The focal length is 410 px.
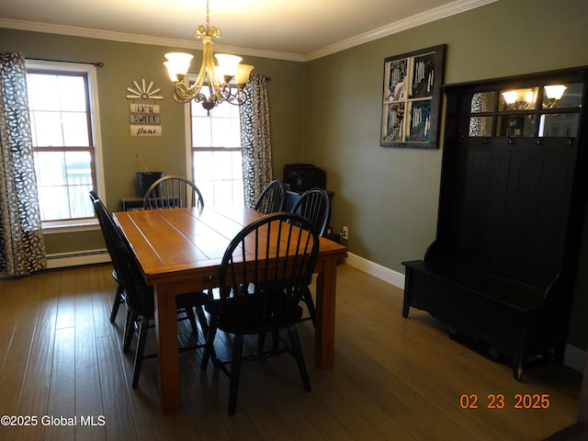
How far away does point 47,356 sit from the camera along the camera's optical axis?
251cm

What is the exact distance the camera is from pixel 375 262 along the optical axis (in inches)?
161

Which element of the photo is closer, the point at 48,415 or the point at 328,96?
the point at 48,415

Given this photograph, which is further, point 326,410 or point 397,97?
point 397,97

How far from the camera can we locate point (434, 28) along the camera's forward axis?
325 centimetres

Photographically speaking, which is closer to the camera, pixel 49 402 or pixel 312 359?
pixel 49 402

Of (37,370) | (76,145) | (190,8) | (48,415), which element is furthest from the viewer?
(76,145)

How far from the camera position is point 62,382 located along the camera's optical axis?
223 cm

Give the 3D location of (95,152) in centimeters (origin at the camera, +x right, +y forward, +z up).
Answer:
(-203, 416, 69)

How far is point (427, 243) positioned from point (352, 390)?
166cm

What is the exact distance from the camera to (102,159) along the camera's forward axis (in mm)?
4125

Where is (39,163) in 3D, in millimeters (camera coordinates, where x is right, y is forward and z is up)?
(-2515, 4035, 569)

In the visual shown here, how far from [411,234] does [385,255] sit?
0.42 metres

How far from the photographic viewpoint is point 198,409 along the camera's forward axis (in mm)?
2018

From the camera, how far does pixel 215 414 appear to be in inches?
78.0

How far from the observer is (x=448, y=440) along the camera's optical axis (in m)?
1.84

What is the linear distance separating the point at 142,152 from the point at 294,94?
6.28ft

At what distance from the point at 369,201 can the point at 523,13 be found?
1989mm

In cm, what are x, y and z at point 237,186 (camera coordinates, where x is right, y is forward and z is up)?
(-68, 493, 41)

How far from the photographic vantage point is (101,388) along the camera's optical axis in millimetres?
2186

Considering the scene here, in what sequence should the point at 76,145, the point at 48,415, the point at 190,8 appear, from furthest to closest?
the point at 76,145, the point at 190,8, the point at 48,415

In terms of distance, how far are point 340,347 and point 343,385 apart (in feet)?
1.39

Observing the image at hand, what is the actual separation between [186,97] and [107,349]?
1.71 meters
